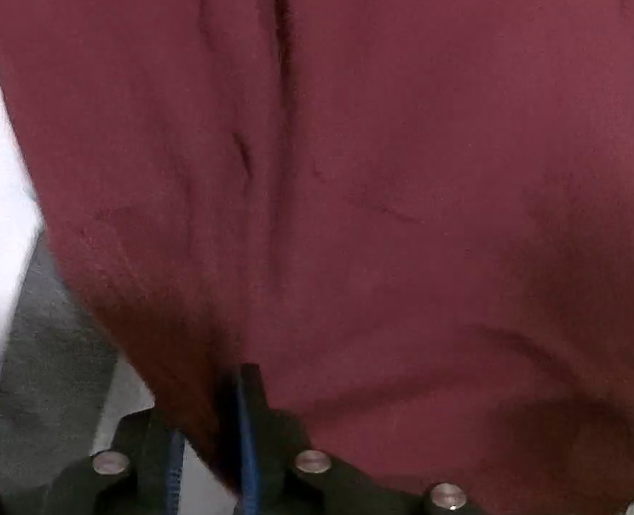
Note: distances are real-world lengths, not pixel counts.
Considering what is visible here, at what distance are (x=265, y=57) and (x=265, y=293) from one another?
8.0 cm

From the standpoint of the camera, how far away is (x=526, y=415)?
0.165m

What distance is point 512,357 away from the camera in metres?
0.168

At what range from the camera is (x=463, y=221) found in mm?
167

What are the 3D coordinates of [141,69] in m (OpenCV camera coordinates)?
(-0.052, -0.059, 0.122)

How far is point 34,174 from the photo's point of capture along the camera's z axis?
0.105 metres

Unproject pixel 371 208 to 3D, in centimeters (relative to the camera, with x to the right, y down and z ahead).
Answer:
(1.9, -1.7, 15.4)

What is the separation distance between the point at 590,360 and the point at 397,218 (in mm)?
119

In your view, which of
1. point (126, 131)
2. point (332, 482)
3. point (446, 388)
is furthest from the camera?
point (446, 388)

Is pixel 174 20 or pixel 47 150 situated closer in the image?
pixel 47 150

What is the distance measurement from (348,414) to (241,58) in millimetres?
122

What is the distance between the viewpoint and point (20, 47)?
0.105 m

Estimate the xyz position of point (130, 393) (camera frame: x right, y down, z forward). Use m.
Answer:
(-0.049, 0.037, 0.109)

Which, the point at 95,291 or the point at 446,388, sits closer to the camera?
the point at 95,291

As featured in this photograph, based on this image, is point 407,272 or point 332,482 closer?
point 332,482

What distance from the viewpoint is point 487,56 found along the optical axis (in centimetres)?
17.5

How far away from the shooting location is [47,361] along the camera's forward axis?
3.96 inches

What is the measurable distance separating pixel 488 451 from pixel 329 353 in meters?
0.082

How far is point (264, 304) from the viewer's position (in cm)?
13.4

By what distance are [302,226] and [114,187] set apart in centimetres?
6.0

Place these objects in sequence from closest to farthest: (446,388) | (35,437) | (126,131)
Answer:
(35,437), (126,131), (446,388)

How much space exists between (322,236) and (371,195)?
2.4 centimetres

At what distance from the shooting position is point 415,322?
0.154 m
